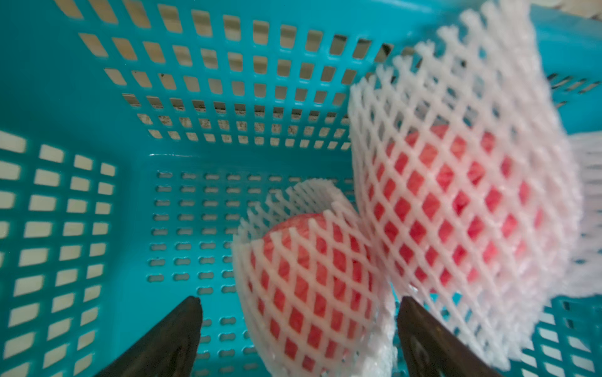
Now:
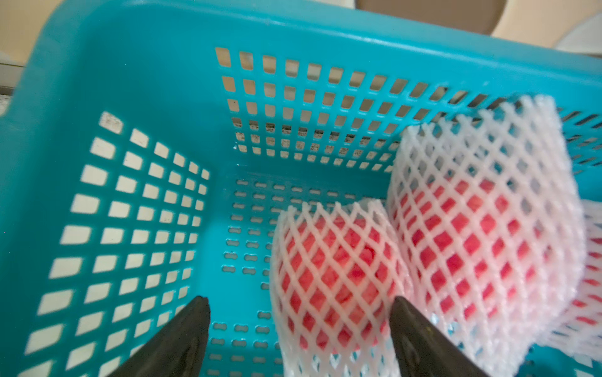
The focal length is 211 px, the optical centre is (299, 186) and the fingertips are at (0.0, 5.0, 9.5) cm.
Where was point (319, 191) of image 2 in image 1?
[259, 176]
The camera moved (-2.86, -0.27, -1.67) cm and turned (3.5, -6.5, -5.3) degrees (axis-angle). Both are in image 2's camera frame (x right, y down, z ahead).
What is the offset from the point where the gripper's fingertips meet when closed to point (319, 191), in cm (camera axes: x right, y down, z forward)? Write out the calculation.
Match in image 1: (259, 176)
Lens distortion: small
With the camera's turn undone = (259, 176) rotated by (-3.5, 6.5, 5.3) degrees = (284, 186)
Parallax in x = 284 − 319 = -35 px
Pixels from centre = 284 − 299 = -15 px
Depth = (focal length × move right − pixels from centre × move ahead) ÷ parallax = (211 × (-2.86) − (-15) × (-1.67)) ÷ (-35) = (-603.46 − 25.05) ÷ (-35) = -628.51 ÷ (-35) = 18.0 cm
Right of the camera = (x − centre x) × depth ÷ focal length = (319 − 299) × 18.0 ÷ 211 = 1.7 cm
Down from the camera = (y − centre y) × depth ÷ focal length = (191 − 186) × 18.0 ÷ 211 = 0.4 cm
Offset = (right, down, depth) − fingertips = (1.7, 0.4, 18.0) − (0.0, 5.0, 9.5) = (1.7, -4.6, 8.5) cm
If I closed now, would that point be between the fingertips? no
